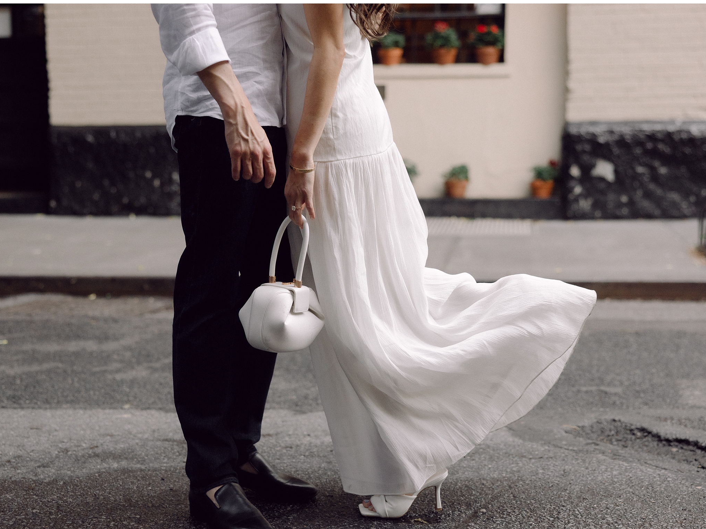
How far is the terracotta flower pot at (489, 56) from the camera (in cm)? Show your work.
Opposite edges: (475, 53), (500, 53)
True size ≈ 28.3 cm
Size in pixels = 500 − 475 = 25 px
Focal length ≈ 850 px
Depth = focal length × true size / size in pixels = 850 × 28.3 / 25 = 962.2 cm
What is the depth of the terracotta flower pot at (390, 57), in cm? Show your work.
Opposite edges: (377, 53), (403, 53)
True size ≈ 28.7 cm
Size in pixels = 403 − 377 = 26 px
Depth = focal length × true size / size in pixels = 850 × 28.7 / 26 = 938.3 cm
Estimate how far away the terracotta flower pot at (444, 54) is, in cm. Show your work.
Opposite edges: (431, 53), (457, 53)
True size ≈ 29.2 cm
Size in pixels = 457 − 431 = 26 px
Depth = focal length × true size / size in pixels = 850 × 29.2 / 26 = 954.6 cm
